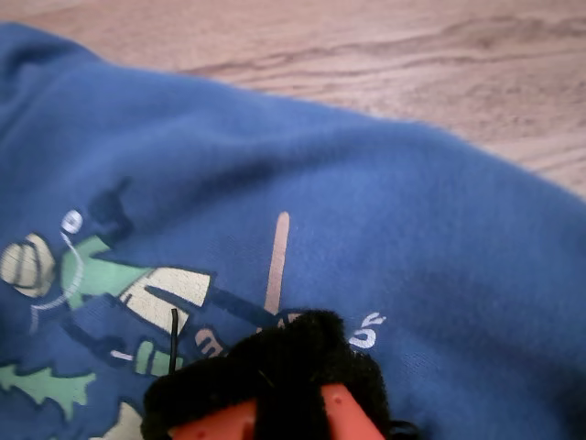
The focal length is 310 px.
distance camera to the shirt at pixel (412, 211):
13 cm
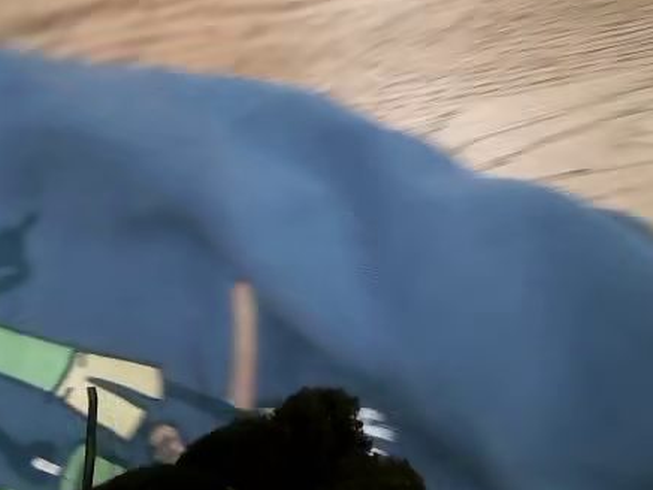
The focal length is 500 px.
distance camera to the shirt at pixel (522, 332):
15 cm
